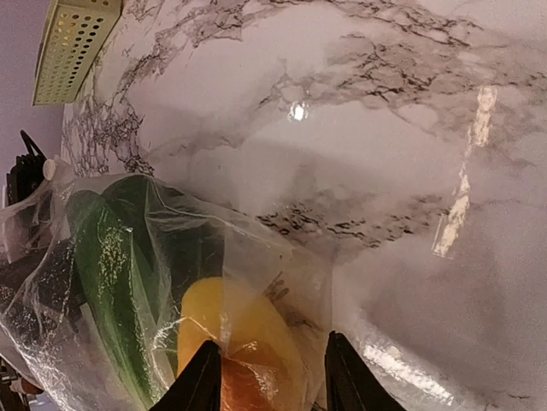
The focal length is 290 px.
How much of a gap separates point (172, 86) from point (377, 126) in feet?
0.488

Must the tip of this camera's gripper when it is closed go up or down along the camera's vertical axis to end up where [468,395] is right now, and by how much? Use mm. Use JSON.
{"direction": "down", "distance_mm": 17}

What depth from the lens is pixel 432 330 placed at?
3.32 inches

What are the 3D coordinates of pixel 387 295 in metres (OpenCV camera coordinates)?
(0.044, 0.033, 0.096)

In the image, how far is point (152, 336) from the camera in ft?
0.354

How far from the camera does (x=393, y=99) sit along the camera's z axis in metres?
0.090

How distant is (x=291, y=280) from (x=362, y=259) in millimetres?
36

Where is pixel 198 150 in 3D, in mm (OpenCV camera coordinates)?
(-39, -31, 167)

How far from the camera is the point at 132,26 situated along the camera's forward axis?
0.244 m

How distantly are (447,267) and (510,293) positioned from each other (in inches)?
0.94

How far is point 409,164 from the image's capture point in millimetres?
89

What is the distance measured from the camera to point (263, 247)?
0.414 ft

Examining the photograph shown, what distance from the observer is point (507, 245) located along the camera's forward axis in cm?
6.8

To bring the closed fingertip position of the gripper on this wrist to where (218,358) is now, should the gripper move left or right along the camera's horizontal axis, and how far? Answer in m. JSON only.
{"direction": "left", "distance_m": 0.017}

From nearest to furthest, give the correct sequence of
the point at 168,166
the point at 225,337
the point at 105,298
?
the point at 225,337, the point at 105,298, the point at 168,166

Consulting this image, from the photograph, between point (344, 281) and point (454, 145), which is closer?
point (454, 145)

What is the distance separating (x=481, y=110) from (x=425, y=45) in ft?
0.094

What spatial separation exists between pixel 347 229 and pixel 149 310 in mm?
86

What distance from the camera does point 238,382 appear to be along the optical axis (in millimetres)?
89

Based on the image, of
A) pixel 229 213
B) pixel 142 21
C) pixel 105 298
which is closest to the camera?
pixel 105 298

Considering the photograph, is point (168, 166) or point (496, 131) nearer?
point (496, 131)

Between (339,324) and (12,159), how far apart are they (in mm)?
794

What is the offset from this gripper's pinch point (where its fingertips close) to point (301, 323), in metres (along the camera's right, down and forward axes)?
(0.015, 0.002, 0.030)

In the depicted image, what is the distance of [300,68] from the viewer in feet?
0.377

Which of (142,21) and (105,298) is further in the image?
(142,21)

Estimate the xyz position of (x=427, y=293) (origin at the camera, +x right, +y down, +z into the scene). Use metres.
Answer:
(0.054, 0.030, 0.086)

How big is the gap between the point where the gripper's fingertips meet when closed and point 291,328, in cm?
3.6
